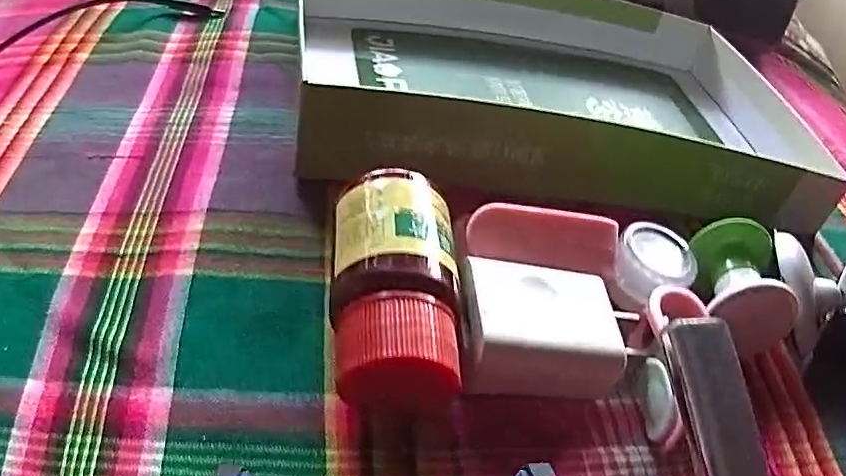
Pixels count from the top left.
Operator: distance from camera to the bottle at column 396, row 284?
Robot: About 13.5 centimeters from the camera.
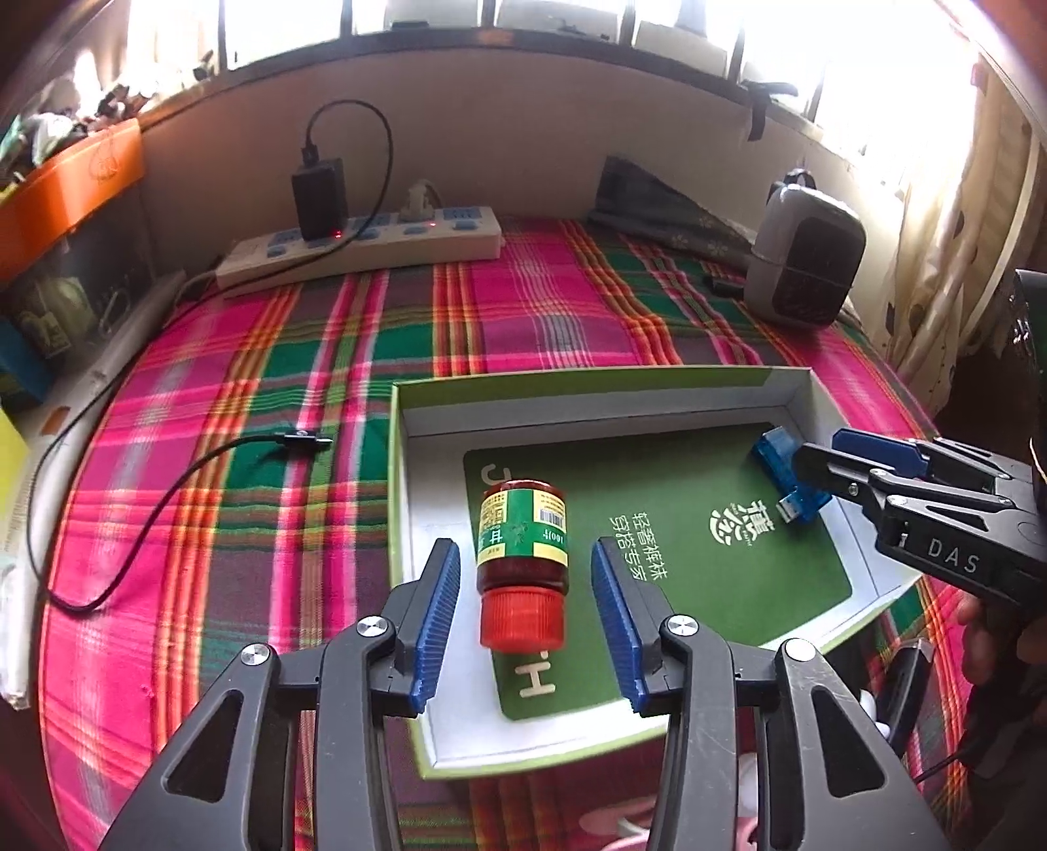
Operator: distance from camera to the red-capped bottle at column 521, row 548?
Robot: About 12.5 centimeters from the camera.
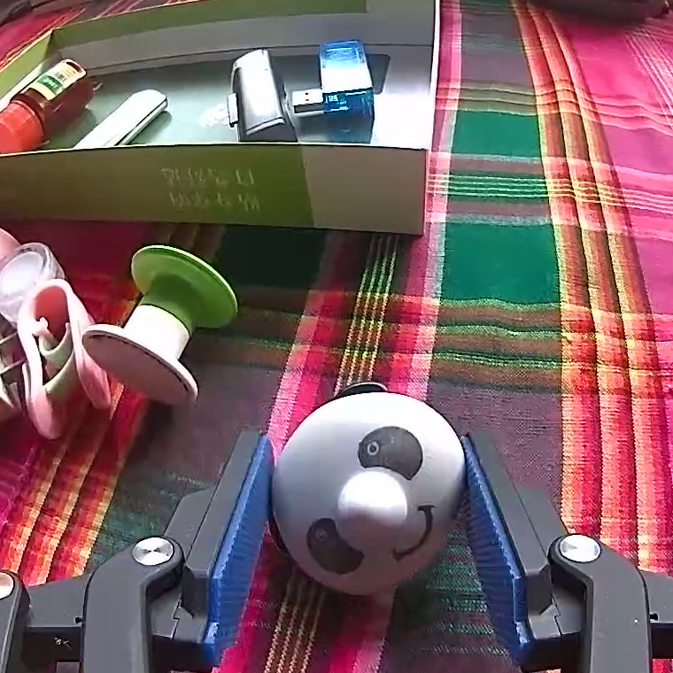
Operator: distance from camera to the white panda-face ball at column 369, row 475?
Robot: About 10.3 centimeters from the camera.
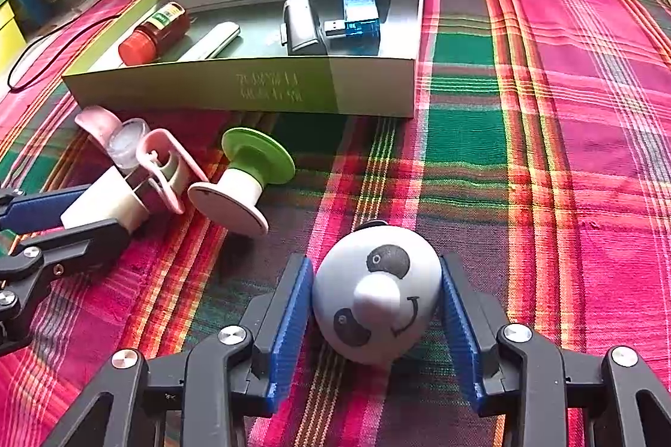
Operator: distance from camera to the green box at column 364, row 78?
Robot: About 16.1 centimeters from the camera.
